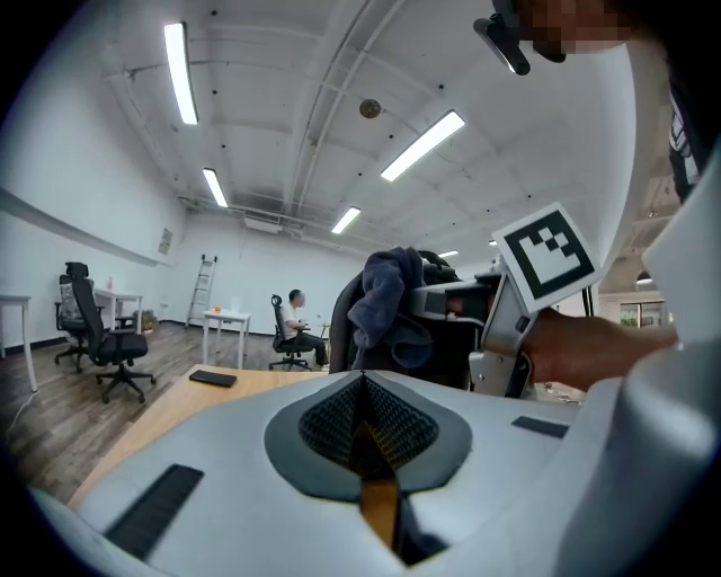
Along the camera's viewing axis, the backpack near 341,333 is 0.25 m out.
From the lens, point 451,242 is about 5.37 m away.
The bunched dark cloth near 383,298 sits 0.17 m from the camera.
